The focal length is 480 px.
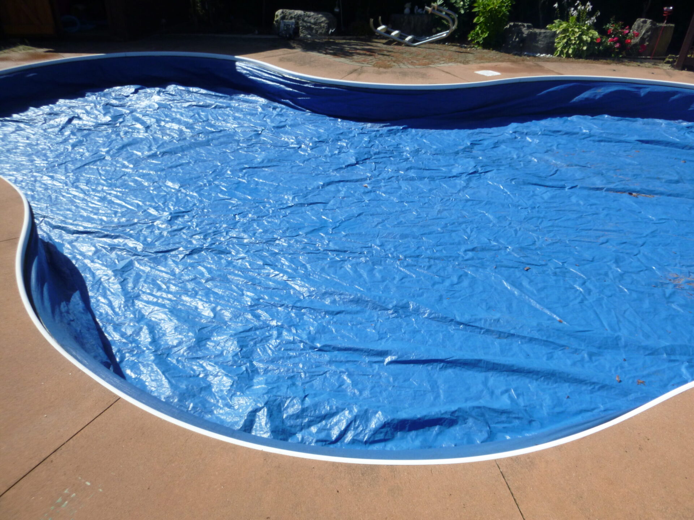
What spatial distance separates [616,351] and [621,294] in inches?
26.1

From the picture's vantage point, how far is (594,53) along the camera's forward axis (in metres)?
8.55

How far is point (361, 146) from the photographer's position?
5730 mm

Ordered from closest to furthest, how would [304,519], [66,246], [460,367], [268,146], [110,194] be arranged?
[304,519]
[460,367]
[66,246]
[110,194]
[268,146]

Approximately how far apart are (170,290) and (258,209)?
1309 millimetres

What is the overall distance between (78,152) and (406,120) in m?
4.05

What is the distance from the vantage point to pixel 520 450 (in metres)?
2.05

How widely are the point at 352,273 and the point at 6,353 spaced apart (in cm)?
221

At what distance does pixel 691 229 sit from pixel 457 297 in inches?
99.6

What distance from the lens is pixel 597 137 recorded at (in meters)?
6.02

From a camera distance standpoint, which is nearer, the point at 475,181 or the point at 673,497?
the point at 673,497

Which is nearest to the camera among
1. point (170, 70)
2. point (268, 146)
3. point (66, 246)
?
point (66, 246)

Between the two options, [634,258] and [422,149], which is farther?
[422,149]

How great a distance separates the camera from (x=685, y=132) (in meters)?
6.16

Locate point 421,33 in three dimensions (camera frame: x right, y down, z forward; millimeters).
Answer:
(1558, -4751, 9984)

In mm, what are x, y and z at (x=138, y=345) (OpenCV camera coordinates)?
(-1309, 534, 2984)

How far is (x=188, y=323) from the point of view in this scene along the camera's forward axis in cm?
317

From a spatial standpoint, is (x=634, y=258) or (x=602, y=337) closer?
(x=602, y=337)

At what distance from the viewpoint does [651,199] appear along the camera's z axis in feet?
15.7

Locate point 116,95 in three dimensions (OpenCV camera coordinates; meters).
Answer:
(-3.31, -2.36, 6.84)

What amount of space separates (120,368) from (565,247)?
3520 millimetres

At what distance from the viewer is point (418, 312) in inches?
131

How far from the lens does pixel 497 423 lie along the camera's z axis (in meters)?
2.59
